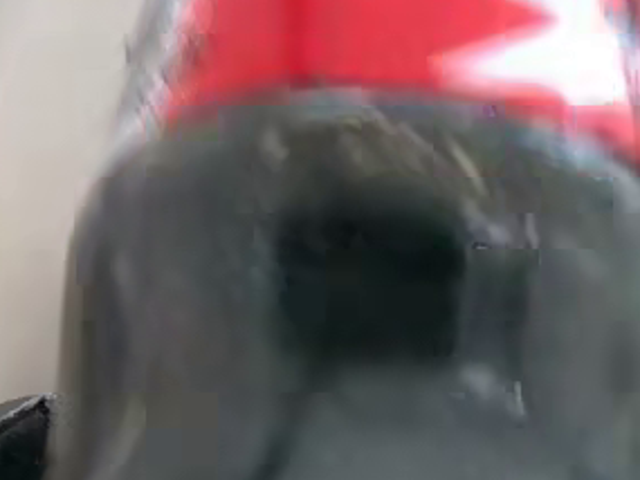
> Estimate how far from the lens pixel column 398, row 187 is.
2.8 inches
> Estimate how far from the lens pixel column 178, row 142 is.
3.1 inches
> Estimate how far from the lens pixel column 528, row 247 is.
2.8 inches
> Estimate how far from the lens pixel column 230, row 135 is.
3.0 inches
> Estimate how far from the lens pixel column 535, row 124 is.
3.1 inches
